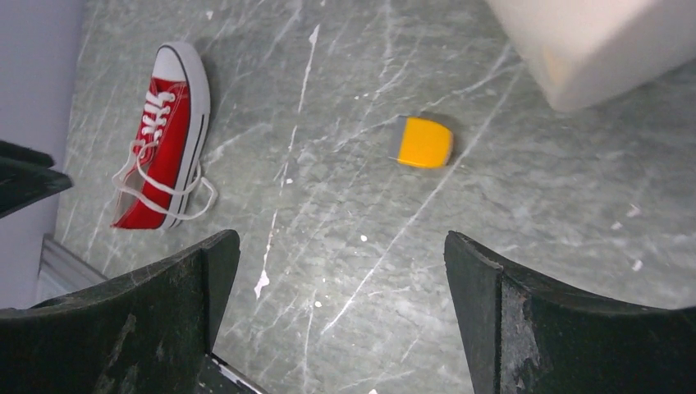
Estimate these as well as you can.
Which way, leftward or rightward in the camera's view, must the red sneaker be slid to knock into the small yellow block seen at <421, 139>? Rightward.
After rotating the image 180 degrees, is the small yellow block seen at <421, 139> on the right or left of the red sneaker? Left.
